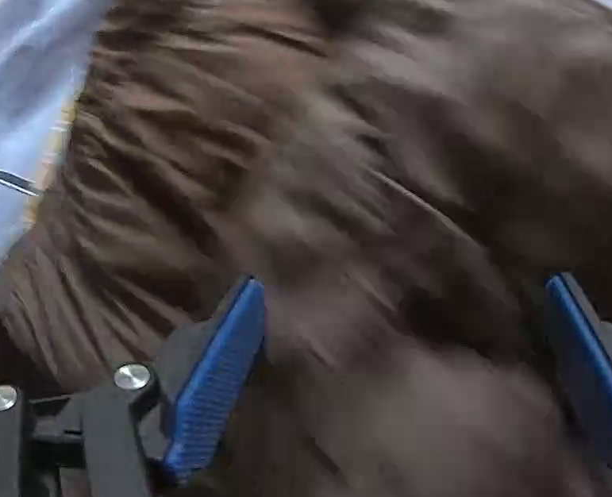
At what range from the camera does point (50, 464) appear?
0.229 feet

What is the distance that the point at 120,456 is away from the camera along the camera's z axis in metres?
0.062

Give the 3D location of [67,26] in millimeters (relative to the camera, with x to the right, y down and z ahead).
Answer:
(-168, -136, 278)

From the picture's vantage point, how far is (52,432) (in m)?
0.071

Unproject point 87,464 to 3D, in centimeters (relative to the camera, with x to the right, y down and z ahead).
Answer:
(-3.2, 3.2, 6.0)

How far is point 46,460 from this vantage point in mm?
69

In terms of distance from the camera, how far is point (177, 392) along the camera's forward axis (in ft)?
0.261

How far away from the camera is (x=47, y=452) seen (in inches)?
2.72

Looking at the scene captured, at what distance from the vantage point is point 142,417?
0.244 ft

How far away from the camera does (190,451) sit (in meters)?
0.073

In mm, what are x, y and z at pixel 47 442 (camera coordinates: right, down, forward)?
(-44, 34, 68)

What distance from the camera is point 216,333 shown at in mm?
96
